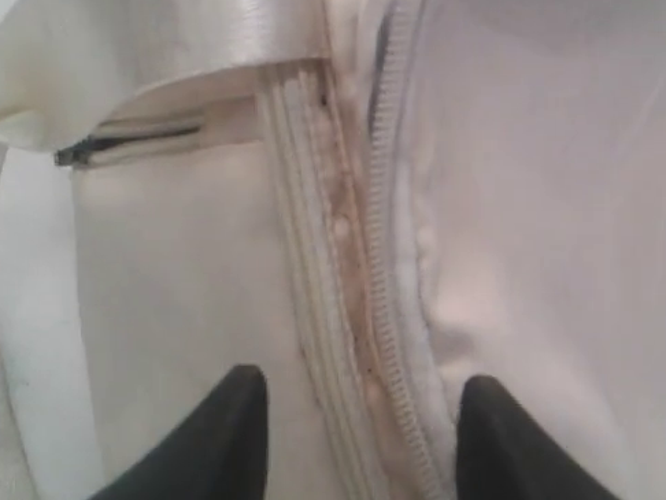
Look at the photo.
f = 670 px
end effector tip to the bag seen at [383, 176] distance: 2.2 in.
